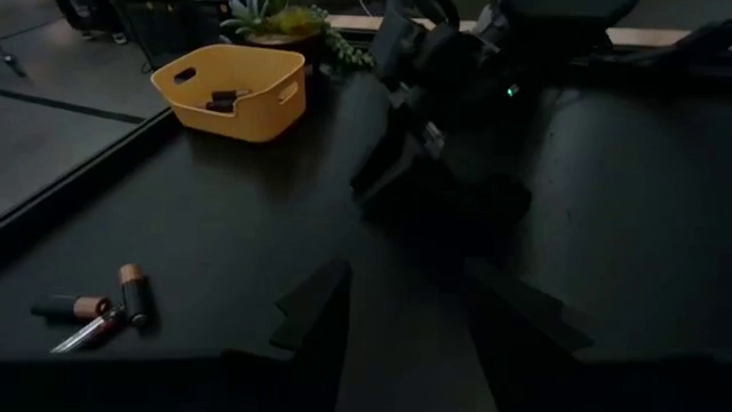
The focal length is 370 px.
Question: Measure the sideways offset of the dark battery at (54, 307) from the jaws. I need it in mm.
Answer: left by 221 mm

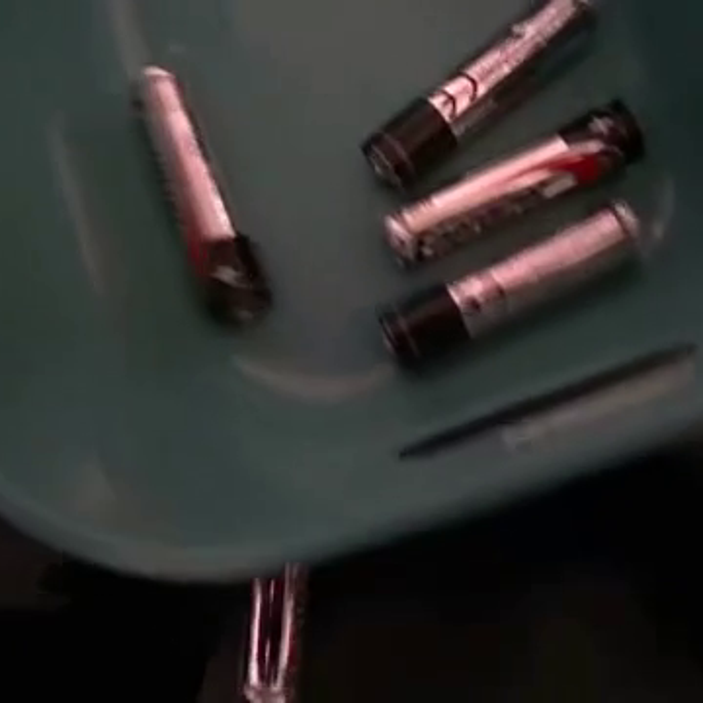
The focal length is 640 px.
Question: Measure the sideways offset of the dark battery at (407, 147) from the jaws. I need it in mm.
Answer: left by 6 mm

